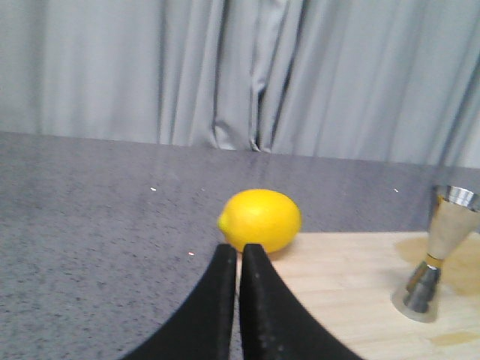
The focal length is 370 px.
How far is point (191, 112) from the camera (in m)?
0.688
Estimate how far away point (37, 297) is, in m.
0.300
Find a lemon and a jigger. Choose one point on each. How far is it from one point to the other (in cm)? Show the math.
Lemon: pixel (259, 220), depth ≈ 34.3 cm
Jigger: pixel (437, 255), depth ≈ 31.3 cm
Gap across the image ≈ 15.0 cm
Depth gap = 34.3 − 31.3 = 3.0 cm
Straight-line distance = √(gap across the image² + depth gap²) = √(15.0² + 3.0²) = 15.3 cm
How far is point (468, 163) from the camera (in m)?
0.944
